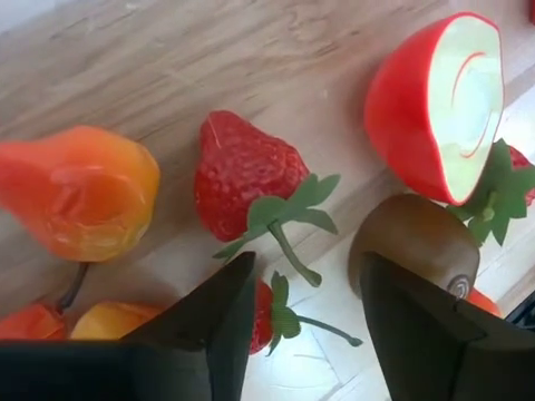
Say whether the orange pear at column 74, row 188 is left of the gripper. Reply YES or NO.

YES.

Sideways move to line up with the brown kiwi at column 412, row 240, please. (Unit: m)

Right: 0.036 m.

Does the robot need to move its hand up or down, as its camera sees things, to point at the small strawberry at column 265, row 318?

Down.

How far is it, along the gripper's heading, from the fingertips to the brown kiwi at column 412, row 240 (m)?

0.018 m.

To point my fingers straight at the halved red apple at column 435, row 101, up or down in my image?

Up.

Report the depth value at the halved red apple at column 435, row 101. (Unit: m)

0.091 m.

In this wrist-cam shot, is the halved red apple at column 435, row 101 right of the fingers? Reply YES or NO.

YES.

